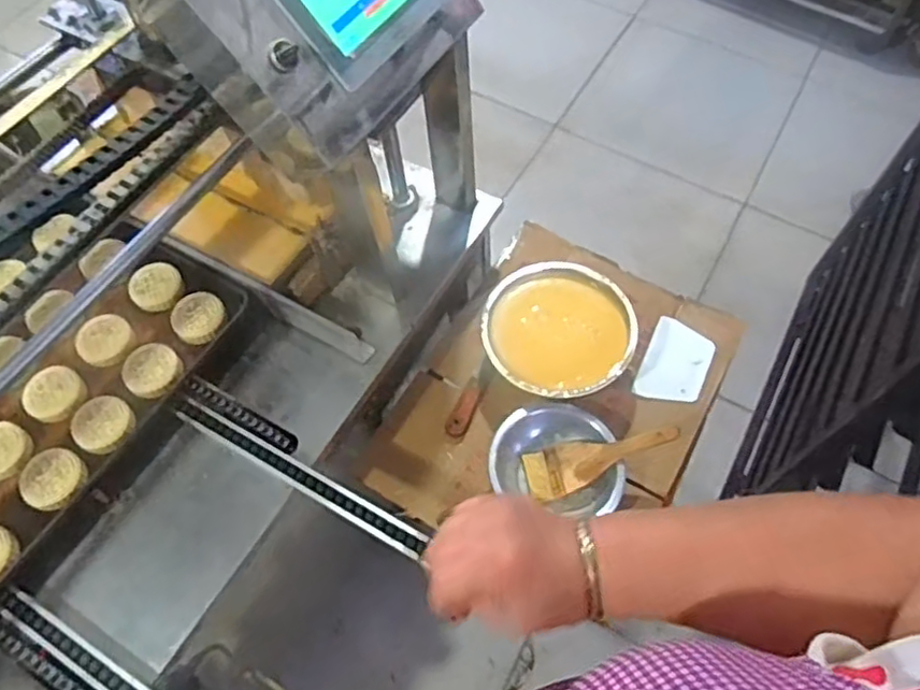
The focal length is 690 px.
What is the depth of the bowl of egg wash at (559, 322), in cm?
106.2
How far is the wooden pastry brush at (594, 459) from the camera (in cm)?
97.1
